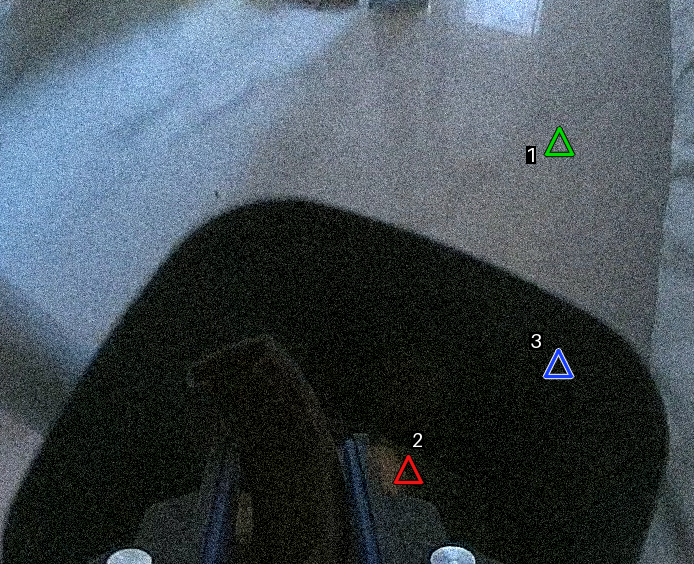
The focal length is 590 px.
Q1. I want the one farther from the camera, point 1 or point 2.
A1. Point 1

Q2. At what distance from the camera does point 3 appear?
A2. 9.3 in

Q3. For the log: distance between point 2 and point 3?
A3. 9.1 in

